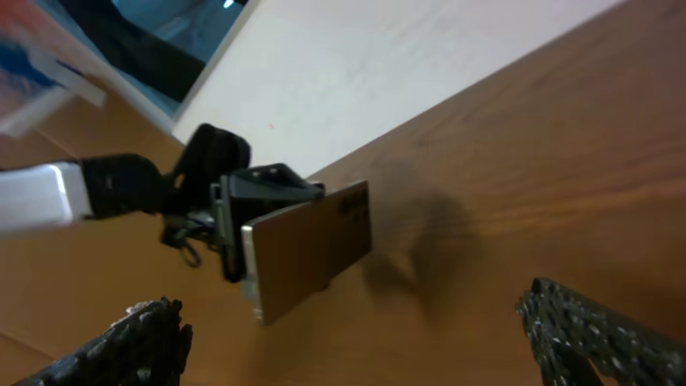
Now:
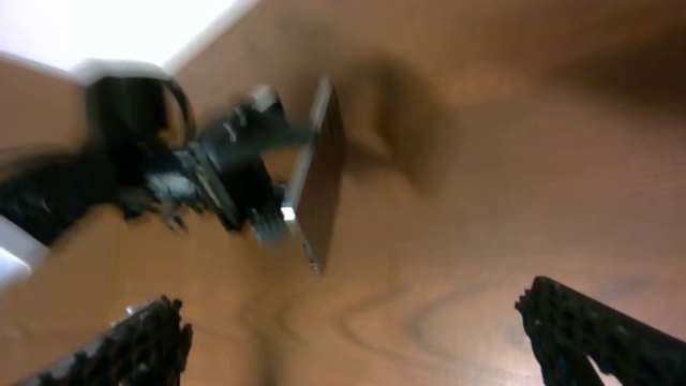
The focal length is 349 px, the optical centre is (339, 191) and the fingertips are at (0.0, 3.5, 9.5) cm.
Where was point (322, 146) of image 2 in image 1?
[326, 213]
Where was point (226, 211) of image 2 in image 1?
[228, 252]
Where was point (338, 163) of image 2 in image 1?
[348, 252]
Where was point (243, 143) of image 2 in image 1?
[257, 185]
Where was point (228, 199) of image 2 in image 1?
[231, 234]
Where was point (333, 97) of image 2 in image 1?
[363, 185]
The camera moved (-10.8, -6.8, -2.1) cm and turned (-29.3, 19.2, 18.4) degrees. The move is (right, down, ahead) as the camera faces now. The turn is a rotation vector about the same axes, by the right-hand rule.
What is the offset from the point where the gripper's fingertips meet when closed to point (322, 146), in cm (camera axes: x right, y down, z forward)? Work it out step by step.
Same point in image 1: (326, 213)
Lens distortion: small
Corrected for the turn = (326, 213) rotated by (29.3, -19.2, -18.4) degrees = (170, 45)
Shift in x = 170 - 322 = -152 px
Pixels from centre = 170 - 339 = -169 px
Depth = (focal length * move right - pixels from centre * move ahead) / shift = (349 * (-10.8) - (-169) * (-2.1)) / (-152) = (-3769.2 - 354.9) / (-152) = -4124.1 / (-152) = 27.1 cm
Right of the camera = (x - centre x) * depth / focal length = (322 - 339) * 27.1 / 349 = -1.3 cm
Down from the camera = (y - centre y) * depth / focal length = (146 - 191) * 27.1 / 349 = -3.5 cm
From the fingertips = (right, down, depth) - fingertips = (-1.3, -3.5, 27.1) - (0.0, 3.5, 9.5) = (-1.3, -7.0, 17.6) cm
Would the fingertips close on that exact spot? no
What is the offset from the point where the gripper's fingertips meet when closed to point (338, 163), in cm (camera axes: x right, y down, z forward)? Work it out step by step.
Same point in image 1: (348, 252)
Lens distortion: small
Corrected for the turn = (348, 252) rotated by (29.3, -19.2, -18.4) degrees = (214, 82)
Shift in x = 214 - 338 = -124 px
Pixels from centre = 214 - 339 = -125 px
Depth = (focal length * move right - pixels from centre * move ahead) / shift = (349 * (-10.8) - (-125) * (-2.1)) / (-124) = (-3769.2 - 262.5) / (-124) = -4031.7 / (-124) = 32.5 cm
Right of the camera = (x - centre x) * depth / focal length = (338 - 339) * 32.5 / 349 = -0.1 cm
Down from the camera = (y - centre y) * depth / focal length = (163 - 191) * 32.5 / 349 = -2.6 cm
From the fingertips = (right, down, depth) - fingertips = (-0.1, -2.6, 32.5) - (0.0, 3.5, 9.5) = (-0.1, -6.1, 23.0) cm
Would the fingertips close on that exact spot? no
